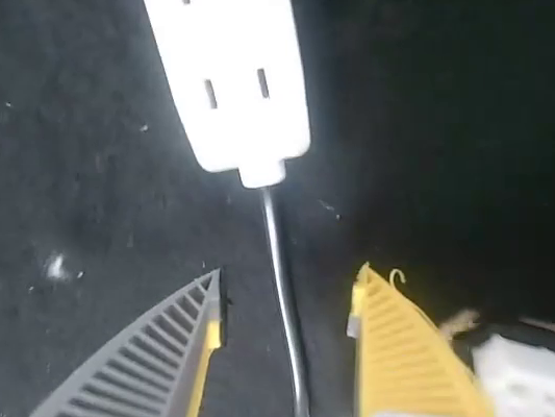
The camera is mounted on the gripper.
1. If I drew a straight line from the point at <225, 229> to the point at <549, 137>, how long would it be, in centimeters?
approx 9.5 cm
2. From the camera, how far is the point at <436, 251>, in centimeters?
The camera is 14.4 cm from the point at <436, 251>.
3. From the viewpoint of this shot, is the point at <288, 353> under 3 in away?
Nope
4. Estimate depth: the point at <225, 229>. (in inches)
Estimated at 5.7 in.
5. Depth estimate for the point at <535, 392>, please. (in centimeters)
The depth is 13.8 cm.
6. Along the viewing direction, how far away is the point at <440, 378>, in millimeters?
The point at <440, 378> sits about 89 mm away.
